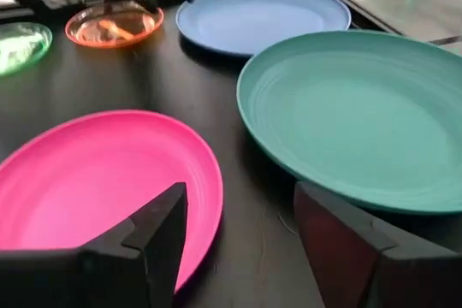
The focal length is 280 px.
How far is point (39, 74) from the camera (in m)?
0.396
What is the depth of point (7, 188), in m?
0.239
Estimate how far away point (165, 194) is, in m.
0.095
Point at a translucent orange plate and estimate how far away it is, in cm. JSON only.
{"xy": [115, 25], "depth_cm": 46.8}
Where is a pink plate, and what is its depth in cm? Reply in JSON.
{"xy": [94, 168], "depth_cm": 27.4}
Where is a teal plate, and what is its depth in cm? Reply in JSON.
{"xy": [362, 102], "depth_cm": 32.0}
